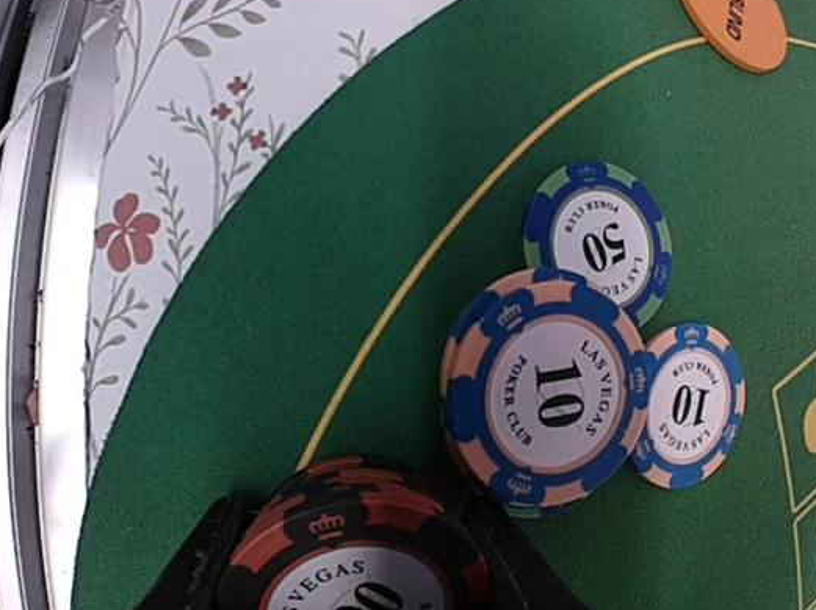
### How much approach distance remains between the fingertips and the orange button (inches)?
3.3 inches.

### In the camera's picture, would you move the gripper up or down to point at the orange button?
Up.

### Estimate how far the orange button sits to the left or right of the gripper tips. [inches]
Right 4.7 inches.

